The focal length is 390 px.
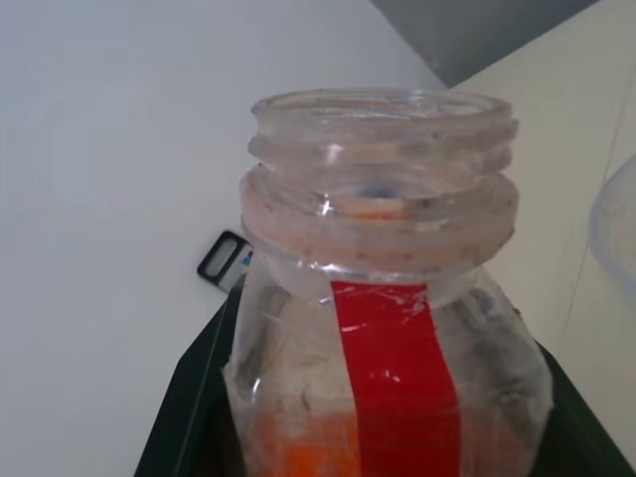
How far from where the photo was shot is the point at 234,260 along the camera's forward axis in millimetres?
549

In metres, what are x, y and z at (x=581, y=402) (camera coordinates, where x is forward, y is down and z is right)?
(0.069, 0.029, 0.047)

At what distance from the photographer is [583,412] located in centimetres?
6.8

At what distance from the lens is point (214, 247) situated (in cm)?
55.1

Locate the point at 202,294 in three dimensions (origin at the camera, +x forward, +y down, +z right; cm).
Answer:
(54.9, 7.7, -16.3)

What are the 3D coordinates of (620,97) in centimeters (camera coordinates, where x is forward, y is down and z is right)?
(38.0, -13.9, 29.6)

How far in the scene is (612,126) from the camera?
36.3 cm

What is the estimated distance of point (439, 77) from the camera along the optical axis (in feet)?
2.861

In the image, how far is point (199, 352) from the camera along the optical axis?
6.9 centimetres

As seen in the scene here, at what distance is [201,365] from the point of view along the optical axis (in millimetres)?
67

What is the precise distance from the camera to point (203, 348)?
70 millimetres

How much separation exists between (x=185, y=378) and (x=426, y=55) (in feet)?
3.024

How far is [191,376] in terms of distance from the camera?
0.065 metres
